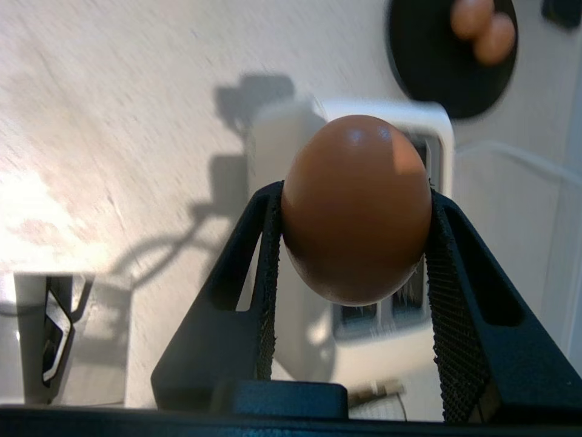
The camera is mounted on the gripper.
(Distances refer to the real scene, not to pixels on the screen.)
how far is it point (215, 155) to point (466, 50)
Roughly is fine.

They're about 34 cm apart.

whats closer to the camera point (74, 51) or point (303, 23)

That would be point (74, 51).

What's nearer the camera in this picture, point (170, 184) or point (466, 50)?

It looks like point (170, 184) is nearer.

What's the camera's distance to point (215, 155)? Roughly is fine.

Somewhere near 39 cm.

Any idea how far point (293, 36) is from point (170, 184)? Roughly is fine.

Around 19 cm.

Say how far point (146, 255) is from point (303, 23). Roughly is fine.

Roughly 28 cm.

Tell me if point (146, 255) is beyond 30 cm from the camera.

yes

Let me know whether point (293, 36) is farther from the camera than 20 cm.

yes

